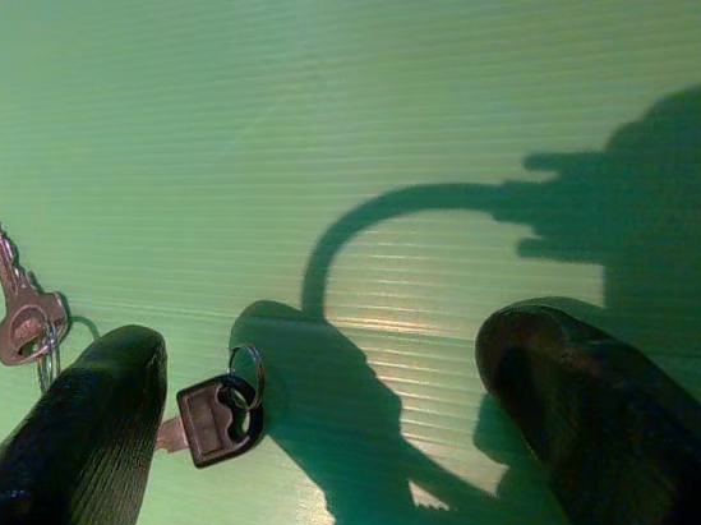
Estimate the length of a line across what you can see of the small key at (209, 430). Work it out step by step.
True size ≈ 1.8 cm
Edges: (193, 386), (221, 460)
Size in pixels = sqrt((221 - 193)^2 + (460 - 386)^2) = 79 px
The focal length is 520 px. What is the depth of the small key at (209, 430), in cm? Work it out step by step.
Distance from the camera = focal length * true size / size in pixels = 520 * 1.8 / 79 = 11.8 cm
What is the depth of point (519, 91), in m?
0.105
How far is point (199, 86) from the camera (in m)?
0.137
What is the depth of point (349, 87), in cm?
12.0
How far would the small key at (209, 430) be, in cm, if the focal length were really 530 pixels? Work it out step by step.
Distance from the camera = focal length * true size / size in pixels = 530 * 1.8 / 79 = 12.1 cm
